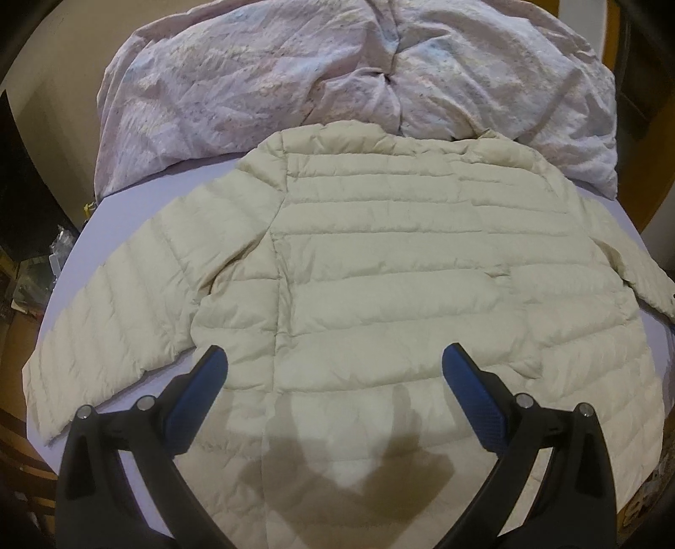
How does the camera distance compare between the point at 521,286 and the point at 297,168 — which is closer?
the point at 521,286

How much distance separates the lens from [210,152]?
338 mm

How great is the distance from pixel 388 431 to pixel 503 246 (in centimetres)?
19.3

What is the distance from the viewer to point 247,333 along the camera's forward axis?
171mm

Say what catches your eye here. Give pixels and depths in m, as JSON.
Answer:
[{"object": "crumpled pale pink duvet", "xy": [295, 83], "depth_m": 0.272}, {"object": "lavender bed sheet", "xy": [127, 203], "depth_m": 0.315}, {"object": "cream quilted puffer jacket", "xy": [379, 261], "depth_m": 0.206}]

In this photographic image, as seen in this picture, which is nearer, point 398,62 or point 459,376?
point 459,376

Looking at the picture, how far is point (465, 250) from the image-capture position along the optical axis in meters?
0.208

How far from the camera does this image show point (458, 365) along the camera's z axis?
0.092 m

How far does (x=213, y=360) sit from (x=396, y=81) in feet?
1.381

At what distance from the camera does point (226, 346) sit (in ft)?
0.542

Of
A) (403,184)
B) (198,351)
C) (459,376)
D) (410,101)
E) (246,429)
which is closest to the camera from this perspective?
(459,376)

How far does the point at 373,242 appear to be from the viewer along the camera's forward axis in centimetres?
21.7

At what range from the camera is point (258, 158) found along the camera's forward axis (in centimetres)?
27.4

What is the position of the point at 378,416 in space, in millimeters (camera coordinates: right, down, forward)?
(25, 82, 136)

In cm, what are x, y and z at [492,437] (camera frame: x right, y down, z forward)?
(5.1, 5.2, 6.1)

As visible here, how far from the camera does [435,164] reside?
282 millimetres

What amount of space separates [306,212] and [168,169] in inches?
12.51

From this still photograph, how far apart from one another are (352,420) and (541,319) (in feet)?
0.542
